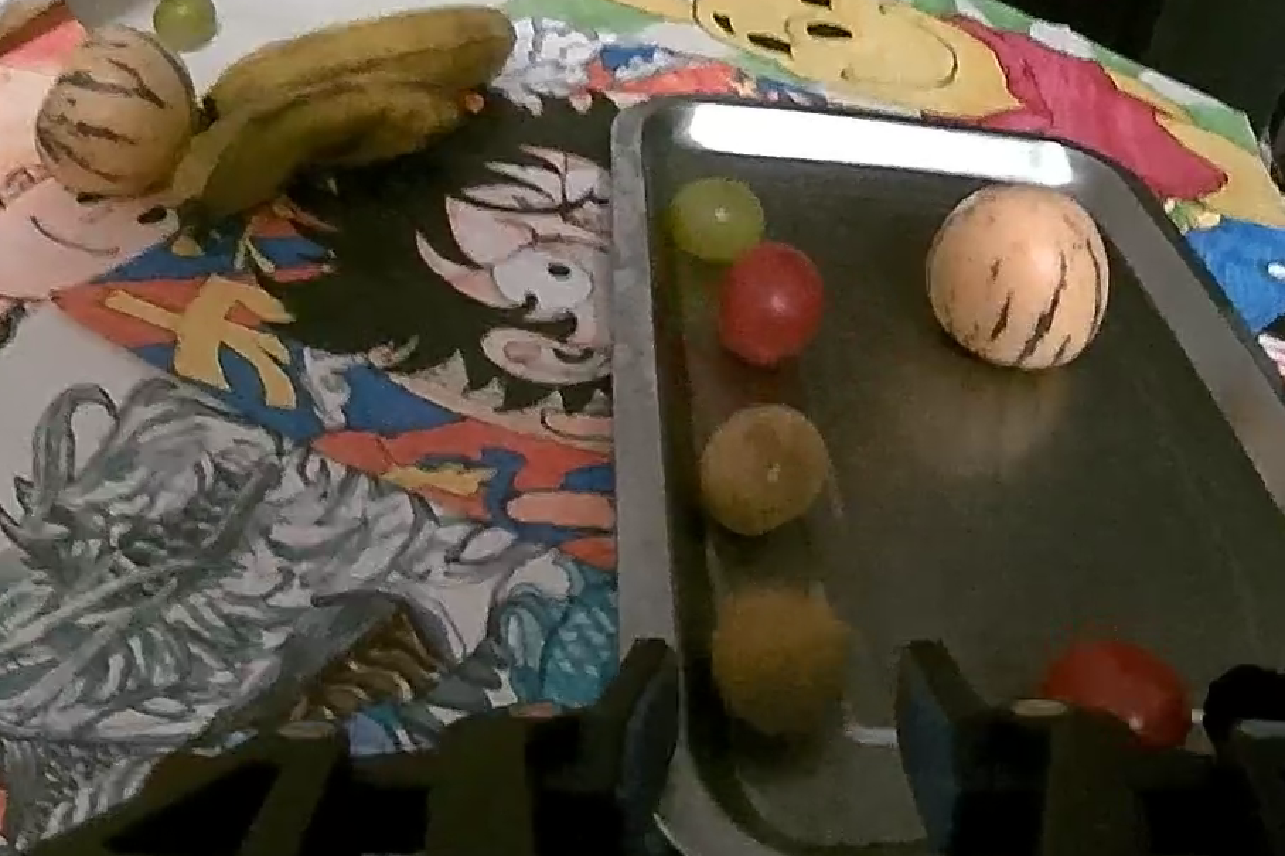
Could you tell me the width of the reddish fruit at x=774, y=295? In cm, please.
About 2.7 cm.

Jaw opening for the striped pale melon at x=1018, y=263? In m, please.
roughly 0.052 m

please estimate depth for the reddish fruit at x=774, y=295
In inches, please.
The reddish fruit at x=774, y=295 sits about 10.8 in away.

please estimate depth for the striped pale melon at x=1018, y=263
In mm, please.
About 282 mm from the camera.

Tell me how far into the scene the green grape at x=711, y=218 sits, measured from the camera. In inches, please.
It's roughly 12.1 in from the lens.

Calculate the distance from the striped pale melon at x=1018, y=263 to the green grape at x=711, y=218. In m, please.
They're about 0.091 m apart.

